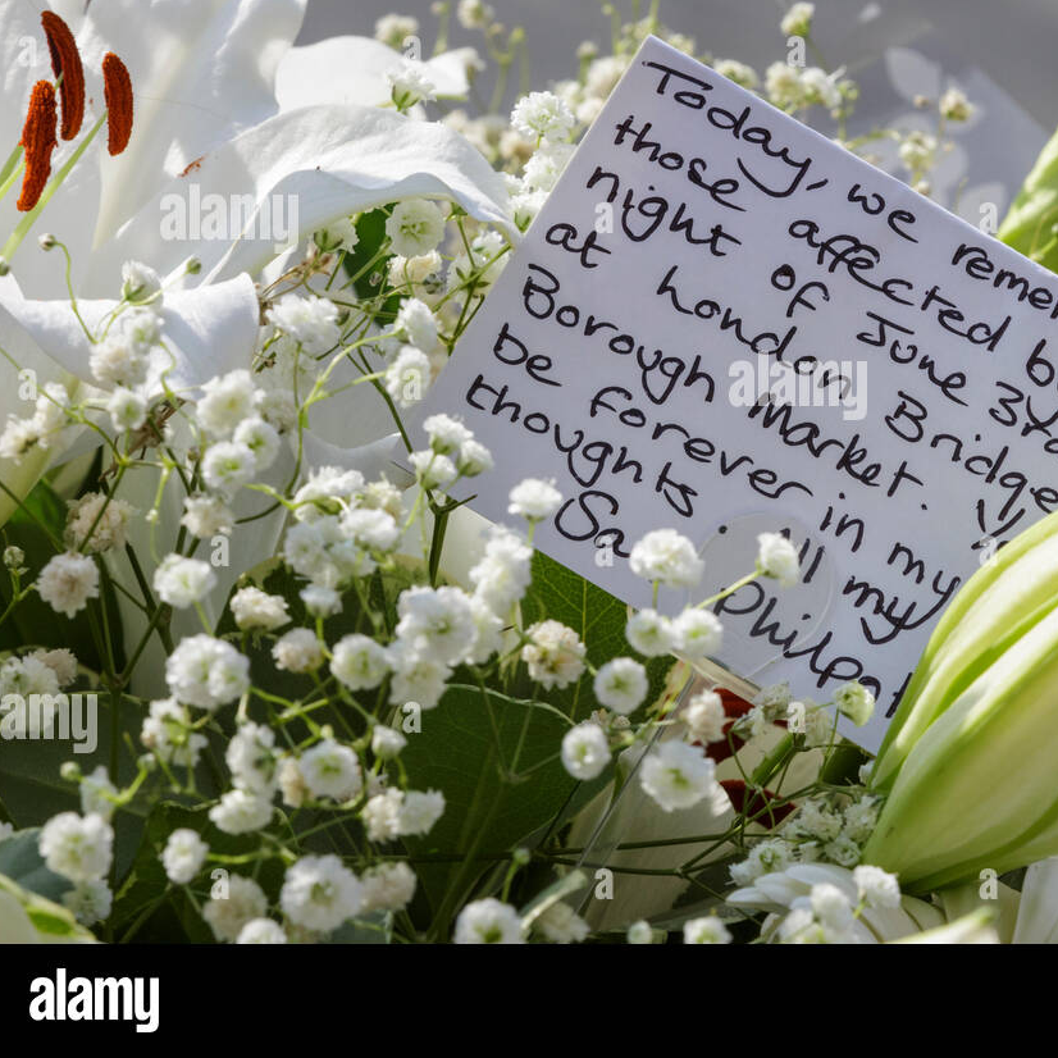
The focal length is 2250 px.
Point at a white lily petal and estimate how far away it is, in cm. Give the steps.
Location: (320, 182)
Opposite edges: (121, 228), (477, 153)
Size in pixels = √((477 − 121)² + (228 − 153)²) = 364 px
True size ≈ 5.7 cm
Depth = focal length × true size ÷ size in pixels = 2250 × 5.7 ÷ 364 = 35.2 cm
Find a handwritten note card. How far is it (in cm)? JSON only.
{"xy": [805, 378], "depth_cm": 37.2}
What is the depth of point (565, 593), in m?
0.36
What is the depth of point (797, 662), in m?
0.37
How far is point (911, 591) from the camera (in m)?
0.37
